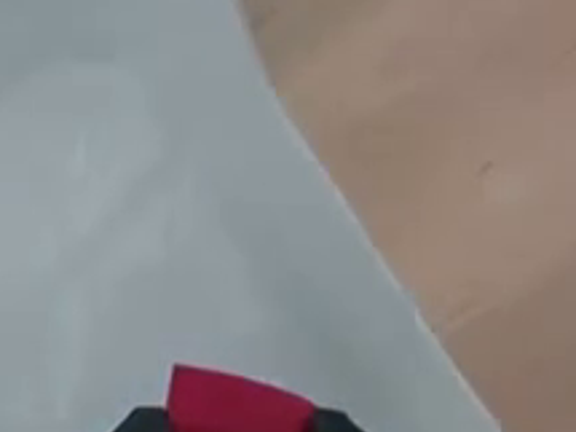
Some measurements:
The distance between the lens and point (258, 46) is 18 cm.
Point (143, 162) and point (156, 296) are 3 cm apart.
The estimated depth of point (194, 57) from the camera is 18 cm.
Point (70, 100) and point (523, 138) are 9 cm apart.
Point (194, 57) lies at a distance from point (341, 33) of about 3 cm.
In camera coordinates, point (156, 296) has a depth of 18 cm.
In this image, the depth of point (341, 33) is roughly 19 cm.
